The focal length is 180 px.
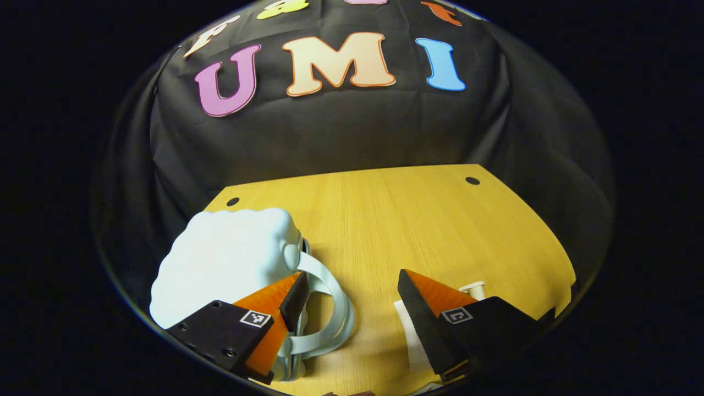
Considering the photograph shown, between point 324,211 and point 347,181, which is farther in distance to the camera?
point 347,181

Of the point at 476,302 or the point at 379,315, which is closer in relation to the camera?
the point at 476,302

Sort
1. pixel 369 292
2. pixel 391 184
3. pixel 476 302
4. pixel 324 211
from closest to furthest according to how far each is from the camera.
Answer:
pixel 476 302, pixel 369 292, pixel 324 211, pixel 391 184

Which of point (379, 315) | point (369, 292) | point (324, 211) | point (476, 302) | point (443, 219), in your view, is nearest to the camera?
point (476, 302)

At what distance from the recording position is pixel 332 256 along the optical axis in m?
0.324

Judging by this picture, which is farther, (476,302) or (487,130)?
(487,130)

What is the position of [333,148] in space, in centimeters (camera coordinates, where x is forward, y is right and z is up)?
(57.3, -6.1, 20.7)

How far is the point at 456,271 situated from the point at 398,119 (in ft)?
1.718

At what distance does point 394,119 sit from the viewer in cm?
51.1

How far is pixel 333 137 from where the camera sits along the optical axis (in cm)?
54.6

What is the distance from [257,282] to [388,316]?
0.197 meters

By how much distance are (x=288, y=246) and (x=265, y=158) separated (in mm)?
513

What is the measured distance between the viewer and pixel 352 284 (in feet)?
0.882

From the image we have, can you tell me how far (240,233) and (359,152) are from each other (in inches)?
19.62

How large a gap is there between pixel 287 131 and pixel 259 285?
54.0cm

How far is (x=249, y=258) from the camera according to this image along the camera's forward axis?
156mm

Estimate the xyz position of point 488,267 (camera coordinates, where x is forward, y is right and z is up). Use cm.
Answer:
(24.0, 26.3, -14.3)

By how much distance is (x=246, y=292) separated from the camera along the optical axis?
12.6cm

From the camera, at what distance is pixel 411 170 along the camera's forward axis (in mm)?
578

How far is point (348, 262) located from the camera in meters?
0.308

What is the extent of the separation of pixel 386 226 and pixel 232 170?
641mm

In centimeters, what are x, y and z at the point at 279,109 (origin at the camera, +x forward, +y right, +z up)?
(46.5, -23.4, 34.1)

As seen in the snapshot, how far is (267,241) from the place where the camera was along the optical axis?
17.7cm
